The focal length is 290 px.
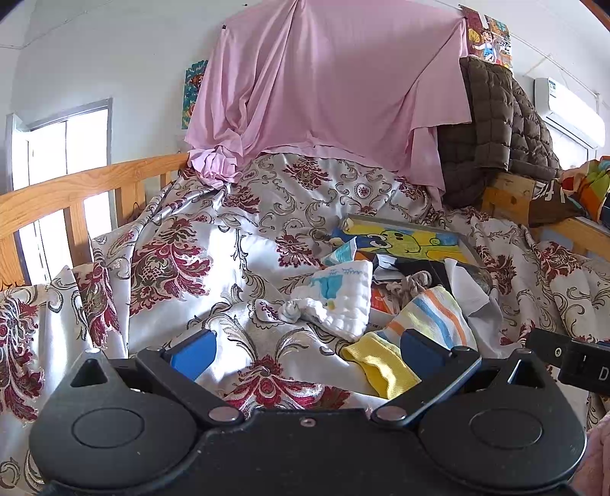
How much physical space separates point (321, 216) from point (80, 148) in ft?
5.092

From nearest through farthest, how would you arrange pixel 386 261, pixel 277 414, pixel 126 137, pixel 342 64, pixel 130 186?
pixel 277 414, pixel 386 261, pixel 130 186, pixel 342 64, pixel 126 137

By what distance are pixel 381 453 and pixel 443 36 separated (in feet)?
5.622

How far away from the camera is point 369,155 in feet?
3.999

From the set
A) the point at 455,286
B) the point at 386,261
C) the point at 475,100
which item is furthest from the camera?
the point at 475,100

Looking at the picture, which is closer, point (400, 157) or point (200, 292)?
point (200, 292)

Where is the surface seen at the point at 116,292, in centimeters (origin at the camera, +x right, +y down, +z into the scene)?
(-24.0, 3.8, 29.6)

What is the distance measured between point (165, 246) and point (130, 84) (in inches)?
55.88

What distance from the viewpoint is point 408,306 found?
0.348 m

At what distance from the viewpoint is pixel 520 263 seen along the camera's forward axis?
0.502 meters

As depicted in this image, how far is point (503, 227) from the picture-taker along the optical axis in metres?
0.680

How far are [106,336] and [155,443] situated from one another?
10.43 inches

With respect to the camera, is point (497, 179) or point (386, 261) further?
point (497, 179)

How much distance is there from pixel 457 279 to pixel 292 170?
685 millimetres

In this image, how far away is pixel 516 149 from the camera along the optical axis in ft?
2.640

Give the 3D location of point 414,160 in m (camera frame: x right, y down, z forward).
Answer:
(0.403, -0.390, 0.983)

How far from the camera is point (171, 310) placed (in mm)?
313

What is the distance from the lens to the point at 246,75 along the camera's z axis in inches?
43.37

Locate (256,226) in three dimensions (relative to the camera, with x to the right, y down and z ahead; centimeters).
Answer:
(-13.0, -9.1, 70.8)

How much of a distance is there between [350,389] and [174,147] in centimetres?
142.3

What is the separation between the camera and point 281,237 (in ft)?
2.181

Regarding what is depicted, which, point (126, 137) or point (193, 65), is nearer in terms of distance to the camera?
point (193, 65)

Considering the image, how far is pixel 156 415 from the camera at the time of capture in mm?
53
